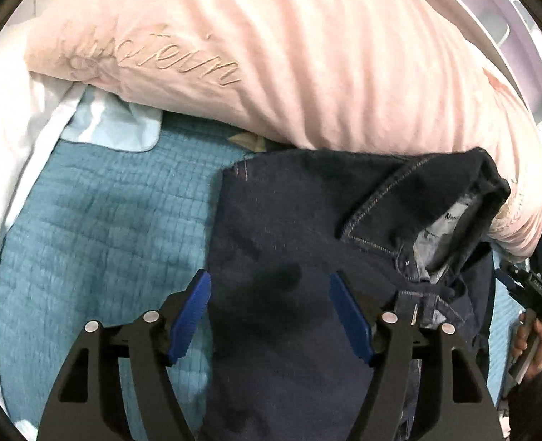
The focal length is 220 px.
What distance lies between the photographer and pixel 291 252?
0.497ft

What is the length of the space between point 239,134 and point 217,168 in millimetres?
41

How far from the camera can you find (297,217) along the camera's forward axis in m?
0.162

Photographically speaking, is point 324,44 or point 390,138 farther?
point 390,138

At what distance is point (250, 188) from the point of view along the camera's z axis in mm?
158

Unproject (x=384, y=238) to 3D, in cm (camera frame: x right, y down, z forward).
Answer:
(10.2, 1.6, 17.8)

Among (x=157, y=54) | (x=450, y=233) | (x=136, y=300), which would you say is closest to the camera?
(x=157, y=54)

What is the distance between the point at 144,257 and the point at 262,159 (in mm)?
114

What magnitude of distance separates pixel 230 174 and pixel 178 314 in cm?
11.1

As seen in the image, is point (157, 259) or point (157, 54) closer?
point (157, 54)

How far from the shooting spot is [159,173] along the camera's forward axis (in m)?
0.157

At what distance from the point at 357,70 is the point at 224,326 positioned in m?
0.185

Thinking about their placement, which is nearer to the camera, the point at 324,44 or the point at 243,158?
the point at 324,44

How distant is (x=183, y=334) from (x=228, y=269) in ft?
0.240

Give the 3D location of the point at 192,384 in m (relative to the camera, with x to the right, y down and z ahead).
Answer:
(-0.054, 0.113, 0.113)

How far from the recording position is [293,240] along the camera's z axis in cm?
15.6

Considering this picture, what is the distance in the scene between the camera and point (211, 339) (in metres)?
0.130

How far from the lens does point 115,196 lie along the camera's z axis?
5.54 inches

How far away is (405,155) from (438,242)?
0.117 meters

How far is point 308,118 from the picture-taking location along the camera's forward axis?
0.134 metres

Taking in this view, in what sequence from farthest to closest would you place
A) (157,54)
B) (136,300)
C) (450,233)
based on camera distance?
(450,233), (136,300), (157,54)

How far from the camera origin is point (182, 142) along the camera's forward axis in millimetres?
174

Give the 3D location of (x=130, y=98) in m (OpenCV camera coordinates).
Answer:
(-0.112, -0.096, 0.128)
